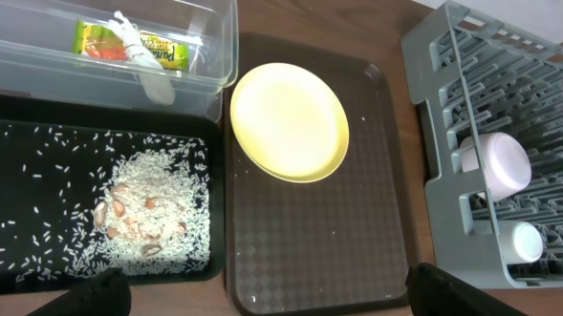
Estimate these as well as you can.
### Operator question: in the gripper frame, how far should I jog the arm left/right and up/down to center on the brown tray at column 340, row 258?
Move 4 inches to the right and 9 inches down.

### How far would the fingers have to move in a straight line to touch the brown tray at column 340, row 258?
14 inches in a straight line.

